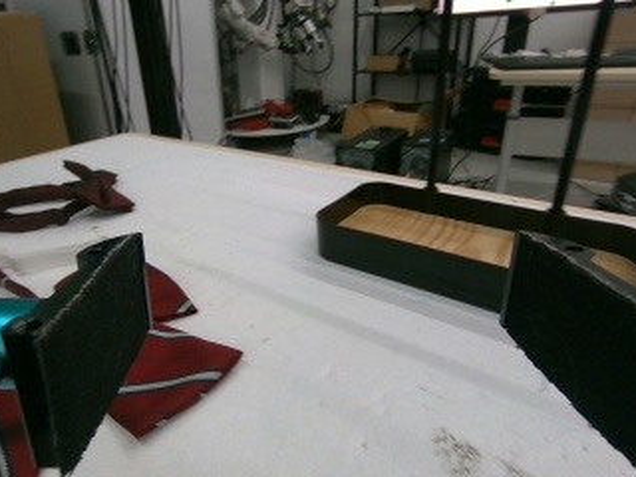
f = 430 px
Seen from the camera, point x=128, y=128 lies at a depth of 4 feet.
From point x=128, y=128 to point x=179, y=386 it is 4 feet.
Along the optical axis, point x=249, y=80 is offset behind point x=372, y=326 by 9 feet.
